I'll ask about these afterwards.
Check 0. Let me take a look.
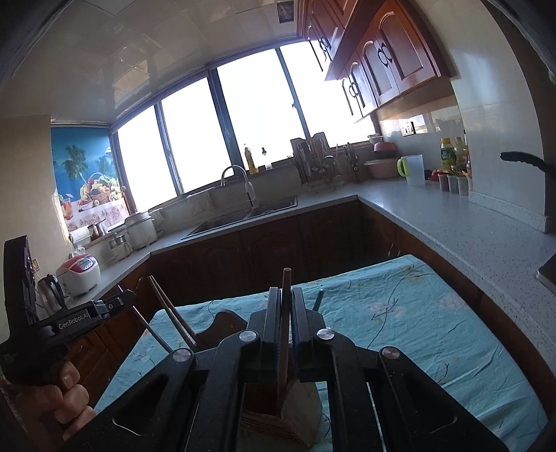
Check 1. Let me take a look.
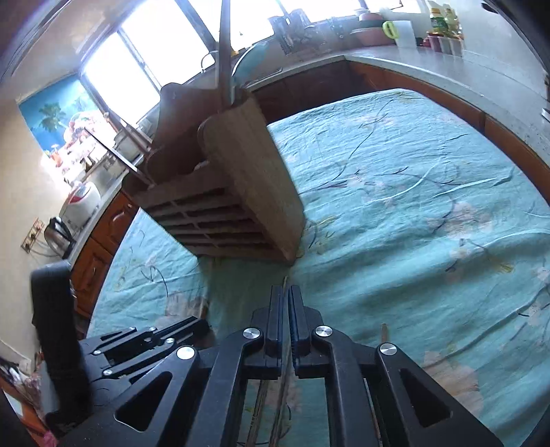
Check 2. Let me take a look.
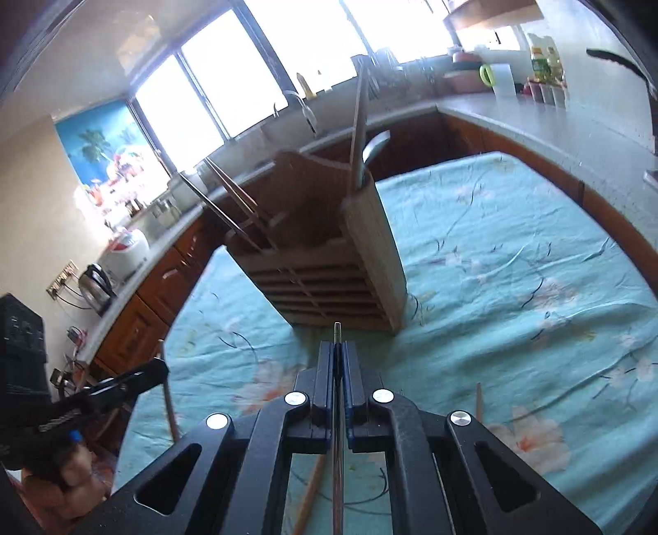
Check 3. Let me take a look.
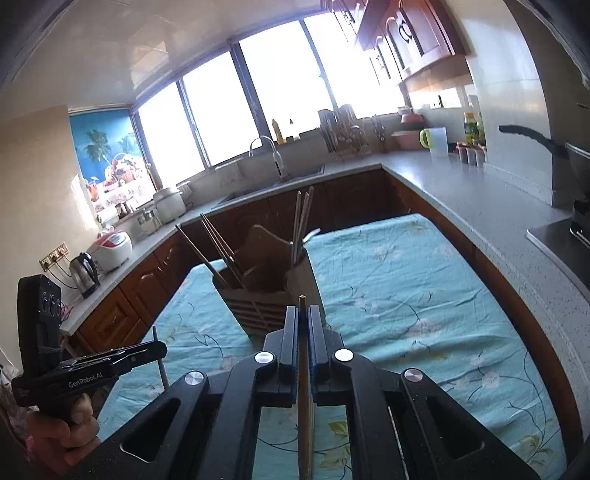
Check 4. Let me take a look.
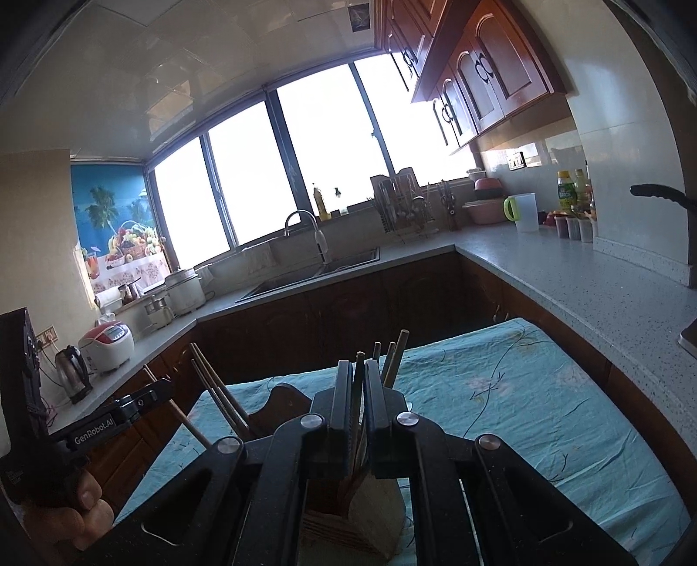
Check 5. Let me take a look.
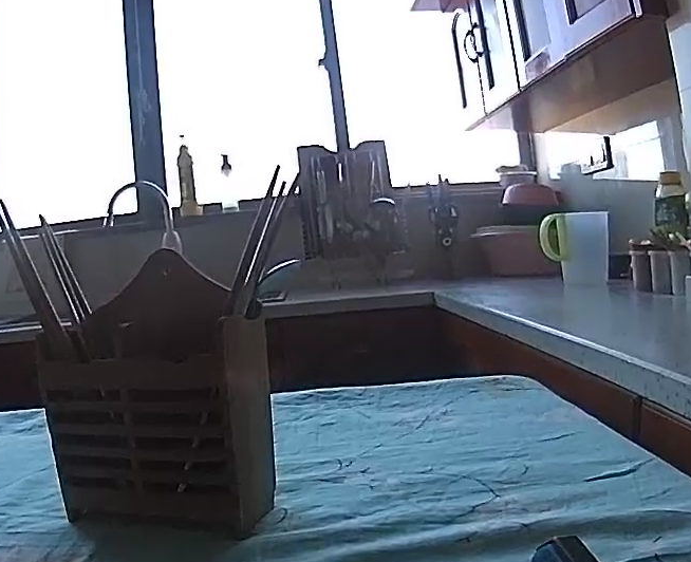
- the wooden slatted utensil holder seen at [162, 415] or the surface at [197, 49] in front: The wooden slatted utensil holder seen at [162, 415].
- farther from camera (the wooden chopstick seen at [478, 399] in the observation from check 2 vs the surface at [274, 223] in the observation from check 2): The surface at [274, 223] in the observation from check 2.
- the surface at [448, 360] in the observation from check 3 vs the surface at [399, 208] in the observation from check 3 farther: The surface at [399, 208] in the observation from check 3.
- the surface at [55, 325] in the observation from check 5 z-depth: 41 centimetres.
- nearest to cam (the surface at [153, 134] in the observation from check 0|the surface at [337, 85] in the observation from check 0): The surface at [337, 85] in the observation from check 0.
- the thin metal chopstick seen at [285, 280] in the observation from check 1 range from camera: 18 centimetres.
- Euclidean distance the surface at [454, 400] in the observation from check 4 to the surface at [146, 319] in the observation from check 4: 192 centimetres.
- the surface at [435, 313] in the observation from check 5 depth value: 147 centimetres.
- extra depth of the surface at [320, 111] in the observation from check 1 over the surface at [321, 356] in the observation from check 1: 31 centimetres.
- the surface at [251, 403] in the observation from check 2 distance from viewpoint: 25 centimetres.
